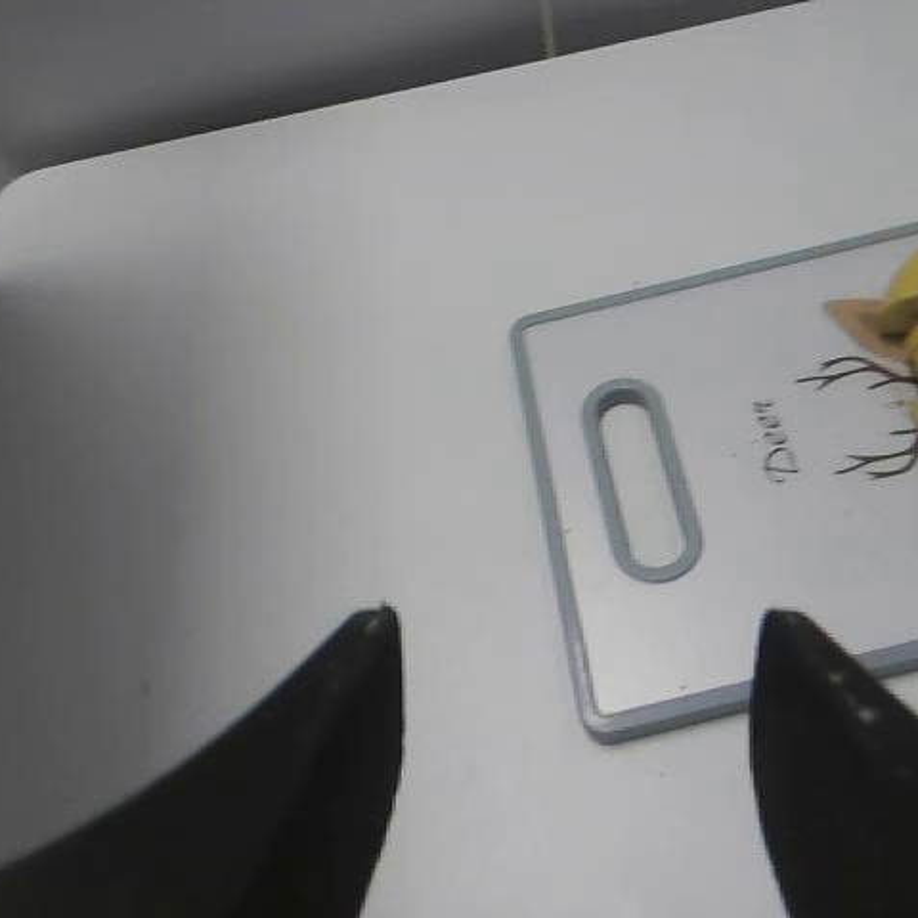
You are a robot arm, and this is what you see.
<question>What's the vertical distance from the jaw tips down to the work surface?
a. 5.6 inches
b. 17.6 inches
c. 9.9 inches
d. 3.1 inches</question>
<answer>c.</answer>
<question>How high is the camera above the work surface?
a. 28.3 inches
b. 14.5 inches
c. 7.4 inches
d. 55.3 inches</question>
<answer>b.</answer>
